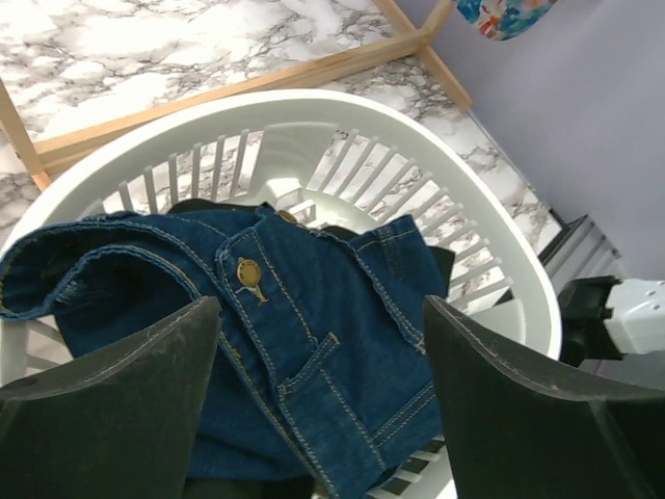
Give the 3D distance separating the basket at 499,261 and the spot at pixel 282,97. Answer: approximately 0.255 meters
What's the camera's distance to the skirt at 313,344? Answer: approximately 0.272 meters
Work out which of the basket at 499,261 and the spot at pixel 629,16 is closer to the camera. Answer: the basket at 499,261
